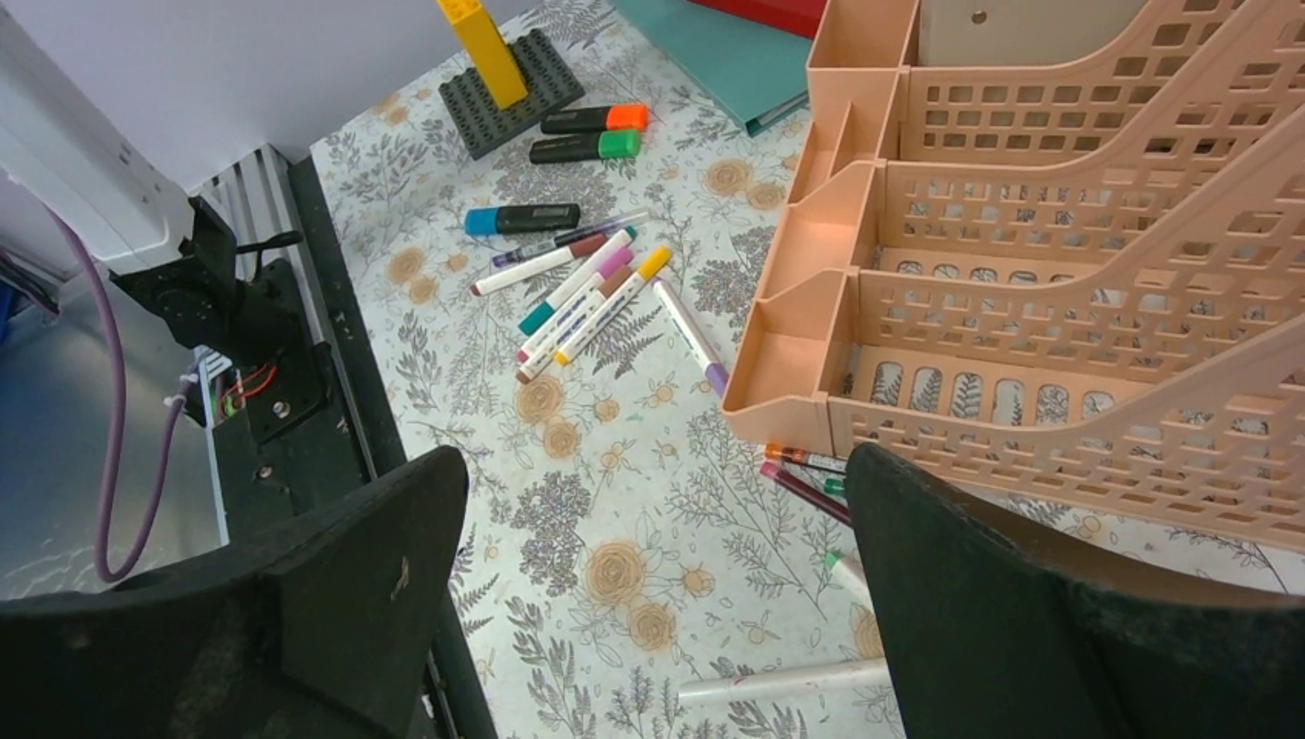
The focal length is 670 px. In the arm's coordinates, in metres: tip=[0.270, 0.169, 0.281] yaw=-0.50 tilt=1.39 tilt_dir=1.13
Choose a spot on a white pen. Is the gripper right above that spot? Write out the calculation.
White pen: at (573, 345)
Where the gripper would land: (795, 631)
Error right in the picture: about -0.145 m
Error up in the picture: about 0.208 m
Picture right, in the arm's axes = (cos(yaw), sin(yaw)) = (cos(-0.50), sin(-0.50)) = (0.878, -0.479)
Picture up, in the arm's axes = (-sin(yaw), cos(yaw)) = (0.479, 0.878)
Move = error right * picture right + error up * picture up = -0.145 * (0.878, -0.479) + 0.208 * (0.479, 0.878) = (-0.028, 0.252) m
Target = tip + move = (0.270, 0.169) + (-0.028, 0.252) = (0.242, 0.421) m
Distance to move = sqrt((-0.028)^2 + 0.252^2) = 0.254 m
Lined up (within 0.02 m)? 0.254 >= 0.02, so no
